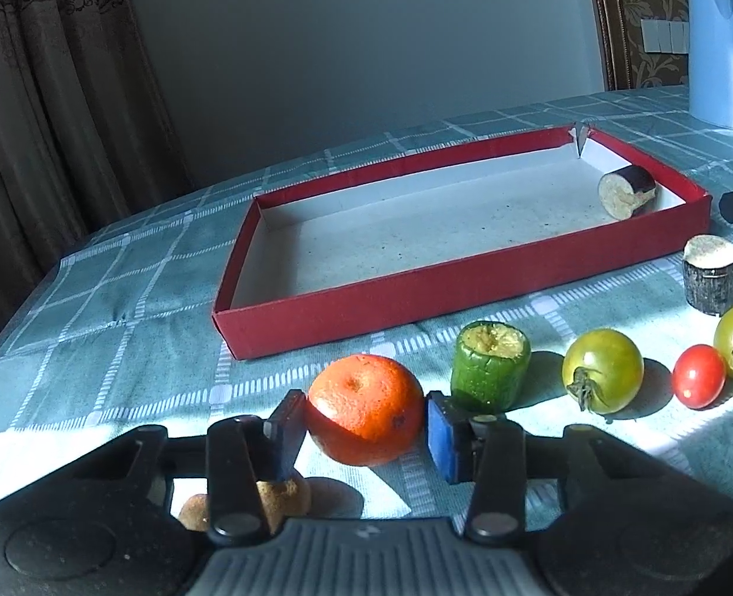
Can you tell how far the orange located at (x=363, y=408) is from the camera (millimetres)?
141 millimetres
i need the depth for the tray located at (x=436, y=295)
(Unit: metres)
0.224 metres
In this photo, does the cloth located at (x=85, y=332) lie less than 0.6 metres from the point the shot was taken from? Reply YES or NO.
YES
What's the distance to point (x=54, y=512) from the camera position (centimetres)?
5.4 centimetres
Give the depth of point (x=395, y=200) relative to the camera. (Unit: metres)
0.375 metres
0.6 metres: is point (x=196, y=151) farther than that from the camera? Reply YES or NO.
YES
